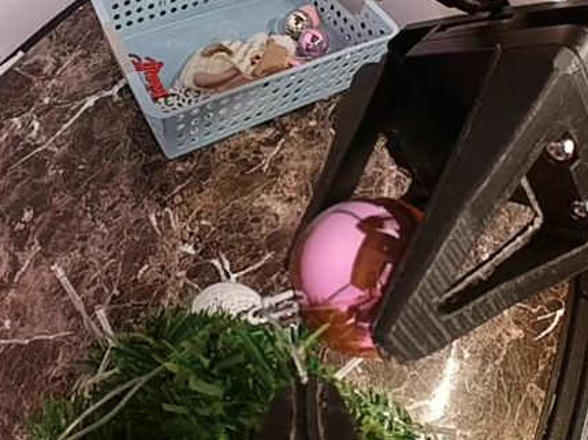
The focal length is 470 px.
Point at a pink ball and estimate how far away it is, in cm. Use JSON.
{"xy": [349, 250], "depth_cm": 11.9}
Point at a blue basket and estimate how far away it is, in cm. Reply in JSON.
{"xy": [160, 15], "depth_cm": 54.9}
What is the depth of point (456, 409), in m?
0.362
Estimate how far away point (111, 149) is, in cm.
45.9
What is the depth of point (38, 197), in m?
0.414
